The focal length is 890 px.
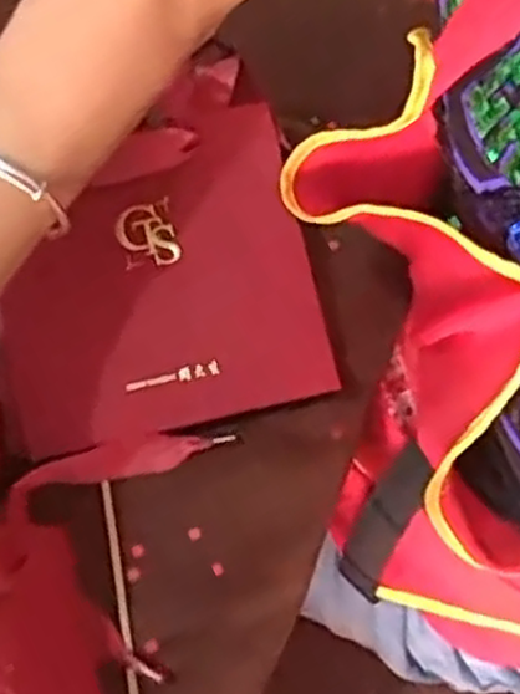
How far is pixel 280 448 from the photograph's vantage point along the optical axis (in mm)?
409

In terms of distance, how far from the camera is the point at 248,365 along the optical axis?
400 mm

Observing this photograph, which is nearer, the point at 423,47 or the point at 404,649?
the point at 423,47

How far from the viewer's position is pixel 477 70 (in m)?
0.261

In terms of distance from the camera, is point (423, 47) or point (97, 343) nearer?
point (423, 47)

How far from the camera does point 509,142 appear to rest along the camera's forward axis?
0.245 m

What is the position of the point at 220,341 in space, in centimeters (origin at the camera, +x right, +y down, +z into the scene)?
(-1.8, -0.3, 40.1)

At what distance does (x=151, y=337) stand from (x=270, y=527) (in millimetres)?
99

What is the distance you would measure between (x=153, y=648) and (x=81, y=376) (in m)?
0.118

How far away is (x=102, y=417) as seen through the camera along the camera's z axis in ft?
1.287

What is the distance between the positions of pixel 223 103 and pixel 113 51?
10.7 cm

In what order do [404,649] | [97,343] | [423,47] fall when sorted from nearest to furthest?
[423,47] < [97,343] < [404,649]

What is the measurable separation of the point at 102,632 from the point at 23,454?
0.084m

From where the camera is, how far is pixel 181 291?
1.326 ft

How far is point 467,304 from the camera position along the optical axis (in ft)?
1.015

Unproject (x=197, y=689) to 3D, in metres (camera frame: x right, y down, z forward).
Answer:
(-0.026, 0.140, 0.381)

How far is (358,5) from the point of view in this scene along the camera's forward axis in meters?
0.461

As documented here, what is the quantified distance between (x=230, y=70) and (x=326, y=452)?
0.189 metres

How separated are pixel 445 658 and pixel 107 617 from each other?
221mm

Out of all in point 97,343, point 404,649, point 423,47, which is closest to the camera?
point 423,47

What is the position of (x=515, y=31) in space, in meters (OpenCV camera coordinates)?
(0.071, -0.088, 0.244)

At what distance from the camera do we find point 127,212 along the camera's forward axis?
15.99 inches
